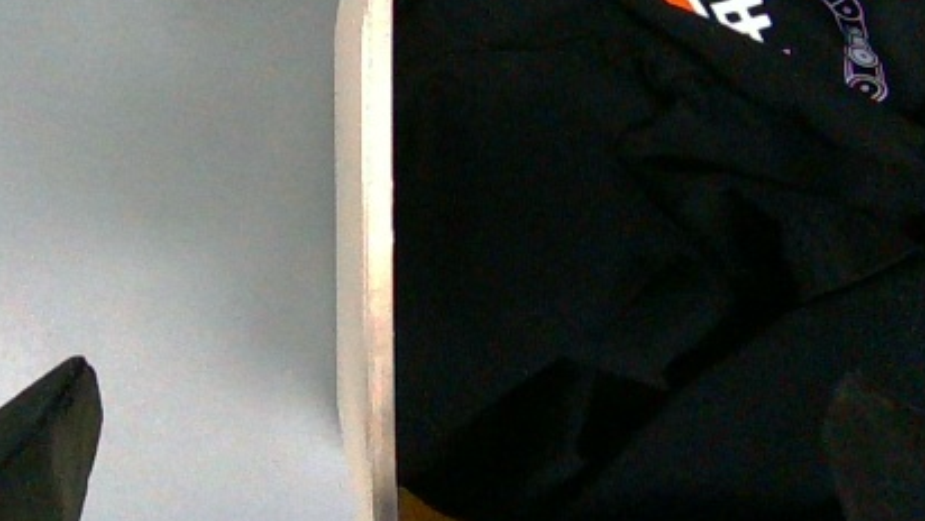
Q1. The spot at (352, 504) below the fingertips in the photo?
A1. yes

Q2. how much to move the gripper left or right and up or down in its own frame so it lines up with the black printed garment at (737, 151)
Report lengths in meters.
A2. right by 0.118 and down by 0.066

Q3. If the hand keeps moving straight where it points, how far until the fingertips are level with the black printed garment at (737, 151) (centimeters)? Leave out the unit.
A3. 20.8

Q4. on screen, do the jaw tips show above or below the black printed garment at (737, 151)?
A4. below

